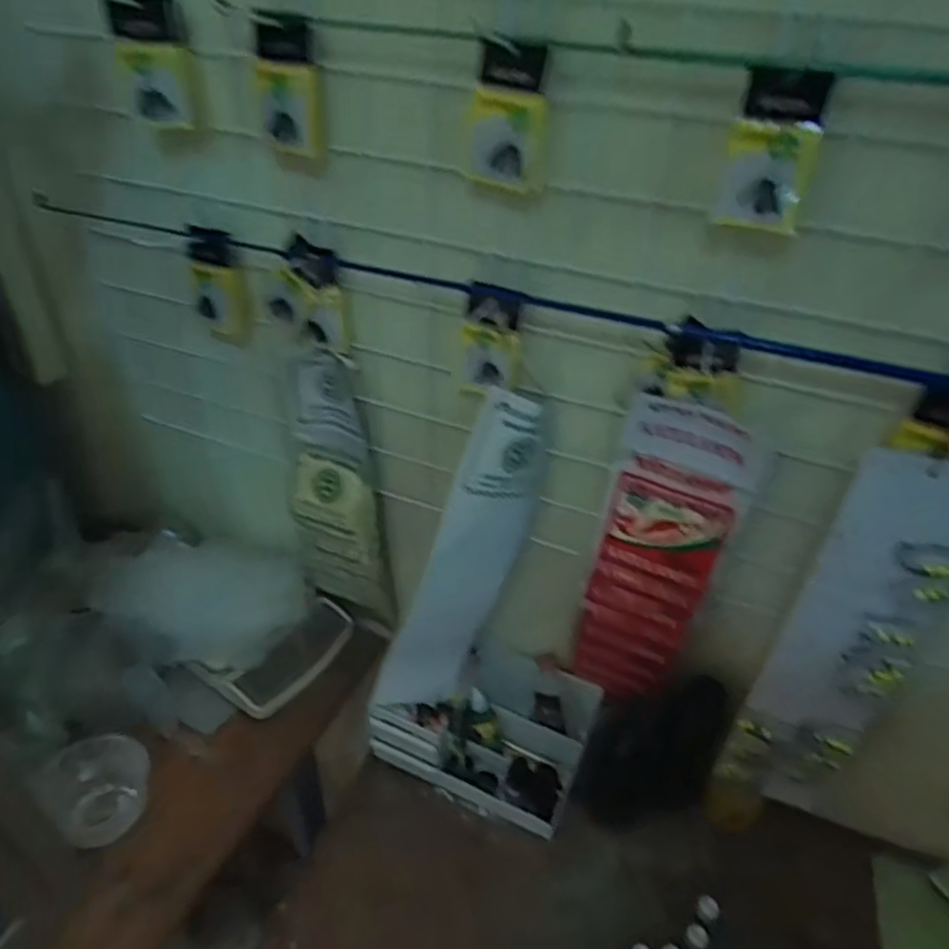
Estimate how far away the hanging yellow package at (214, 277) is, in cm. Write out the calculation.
Endpoints: (210, 227), (230, 342)
True size ≈ 11.2 cm
Apparent size = √((230 - 210)² + (342 - 227)²) = 117 px
Focal length ≈ 720 px
Depth = focal length × true size / apparent size = 720 × 11.2 / 117 = 68.9 cm
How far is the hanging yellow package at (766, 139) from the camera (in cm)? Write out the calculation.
Endpoints: (790, 68), (755, 229)
True size ≈ 10.1 cm
Apparent size = √((790 - 755)² + (229 - 68)²) = 165 px
Depth = focal length × true size / apparent size = 720 × 10.1 / 165 = 44.1 cm
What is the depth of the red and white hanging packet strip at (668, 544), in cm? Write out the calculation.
Endpoints: (704, 405), (624, 695)
True size ≈ 28.4 cm
Apparent size = √((704 - 624)² + (695 - 405)²) = 301 px
Depth = focal length × true size / apparent size = 720 × 28.4 / 301 = 67.9 cm
